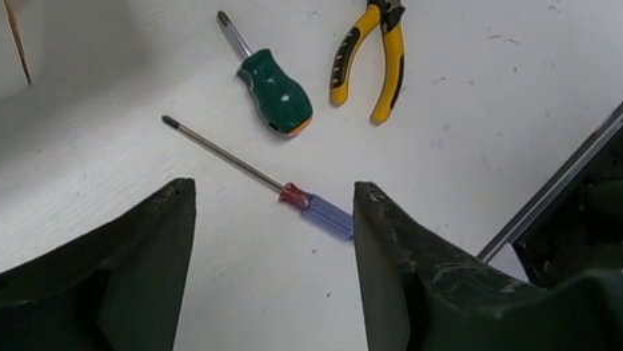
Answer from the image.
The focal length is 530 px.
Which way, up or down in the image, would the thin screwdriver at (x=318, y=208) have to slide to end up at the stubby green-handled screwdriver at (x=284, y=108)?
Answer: up
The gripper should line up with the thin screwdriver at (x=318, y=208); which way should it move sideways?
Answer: right
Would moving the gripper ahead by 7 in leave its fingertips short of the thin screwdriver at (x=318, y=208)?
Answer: no
